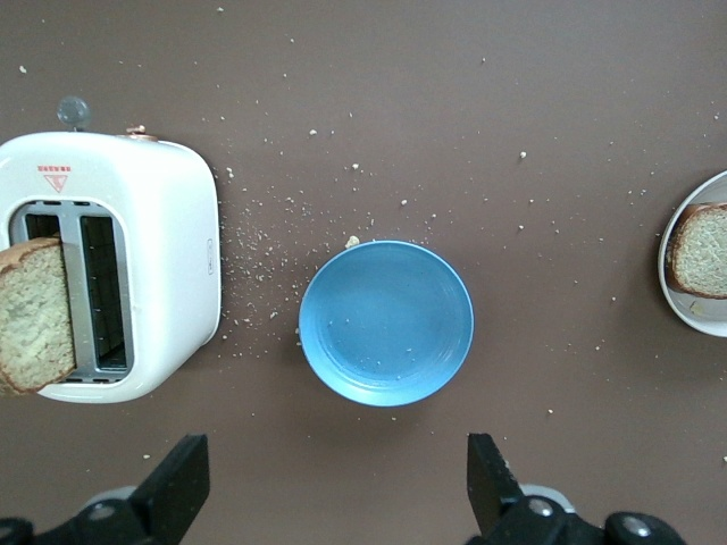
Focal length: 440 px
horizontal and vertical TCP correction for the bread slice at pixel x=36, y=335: left by 23.6 cm and up by 0.5 cm
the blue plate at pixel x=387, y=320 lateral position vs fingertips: right by 3.4 cm
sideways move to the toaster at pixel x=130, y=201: left by 17.0 cm
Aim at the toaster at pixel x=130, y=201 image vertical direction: up
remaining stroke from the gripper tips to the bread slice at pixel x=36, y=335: 16.1 cm
